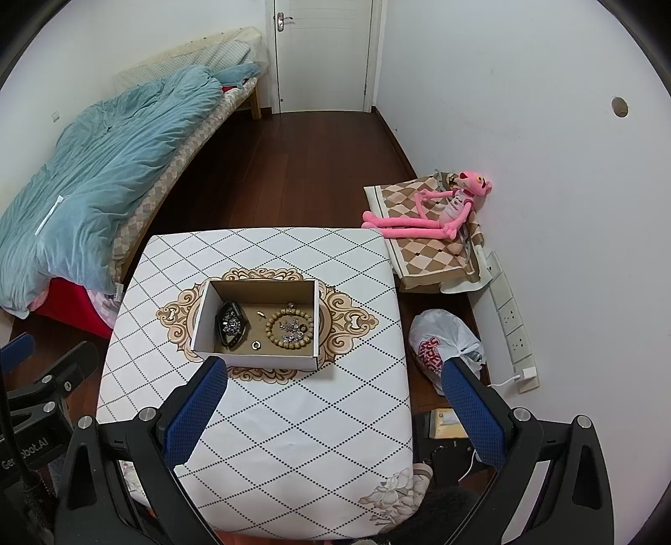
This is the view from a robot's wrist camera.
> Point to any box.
201,319
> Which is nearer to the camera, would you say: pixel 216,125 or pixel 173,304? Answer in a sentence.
From the camera's viewpoint, the closer of pixel 216,125 and pixel 173,304 is pixel 173,304.
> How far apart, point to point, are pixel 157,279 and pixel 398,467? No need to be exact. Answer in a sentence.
Pixel 157,279 and pixel 398,467 are 0.57 m apart.
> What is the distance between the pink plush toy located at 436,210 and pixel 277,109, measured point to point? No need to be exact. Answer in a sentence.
The estimated distance from pixel 277,109 to the pink plush toy located at 436,210 is 1.99 m.
